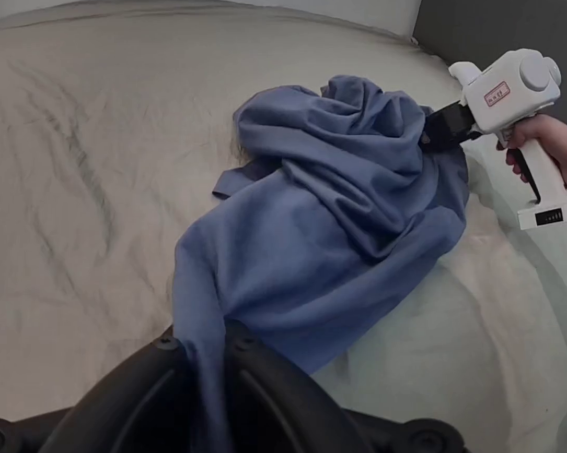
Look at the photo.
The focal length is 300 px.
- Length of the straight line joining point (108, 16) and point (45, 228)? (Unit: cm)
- 83.8 cm
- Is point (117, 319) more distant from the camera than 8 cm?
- yep
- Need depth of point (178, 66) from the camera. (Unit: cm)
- 42.7 cm
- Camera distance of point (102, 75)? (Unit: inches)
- 14.2 in
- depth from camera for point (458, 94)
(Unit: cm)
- 72.5 cm
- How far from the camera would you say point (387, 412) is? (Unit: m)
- 0.174 m
